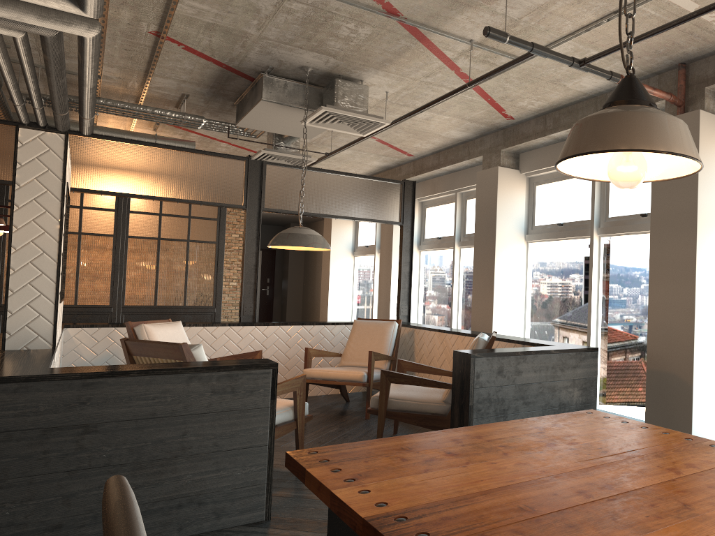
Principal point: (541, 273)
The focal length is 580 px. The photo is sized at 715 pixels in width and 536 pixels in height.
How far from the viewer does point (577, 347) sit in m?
4.54

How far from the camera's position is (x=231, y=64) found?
4933 mm

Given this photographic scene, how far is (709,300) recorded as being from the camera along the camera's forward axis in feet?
14.7

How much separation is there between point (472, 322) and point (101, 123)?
503 centimetres

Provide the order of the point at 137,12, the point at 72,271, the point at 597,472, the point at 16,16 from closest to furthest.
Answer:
the point at 597,472
the point at 16,16
the point at 137,12
the point at 72,271

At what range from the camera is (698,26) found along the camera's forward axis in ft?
13.0

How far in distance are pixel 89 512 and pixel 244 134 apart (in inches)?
188

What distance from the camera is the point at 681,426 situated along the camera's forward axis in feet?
14.4

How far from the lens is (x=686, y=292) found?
4.43m

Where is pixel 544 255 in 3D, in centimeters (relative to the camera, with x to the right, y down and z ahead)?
(4, -21, 667)

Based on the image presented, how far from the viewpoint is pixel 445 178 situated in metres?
8.26

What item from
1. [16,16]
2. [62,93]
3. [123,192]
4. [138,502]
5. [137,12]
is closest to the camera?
[138,502]

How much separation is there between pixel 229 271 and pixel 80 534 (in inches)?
367

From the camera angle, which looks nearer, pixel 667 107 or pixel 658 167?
pixel 658 167

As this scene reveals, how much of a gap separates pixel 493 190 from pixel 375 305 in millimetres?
4576

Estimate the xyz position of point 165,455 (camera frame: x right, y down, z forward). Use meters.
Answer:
(-1.80, 0.87, 2.78)

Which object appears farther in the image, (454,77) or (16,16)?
(454,77)

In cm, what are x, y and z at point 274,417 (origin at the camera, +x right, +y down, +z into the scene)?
(-142, 76, 308)

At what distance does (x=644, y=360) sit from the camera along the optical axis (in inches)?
214

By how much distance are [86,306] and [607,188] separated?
6.12 m

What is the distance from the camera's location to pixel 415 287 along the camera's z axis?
29.7 ft

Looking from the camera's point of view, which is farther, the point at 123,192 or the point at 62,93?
the point at 123,192

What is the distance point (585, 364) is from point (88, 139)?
5572 mm
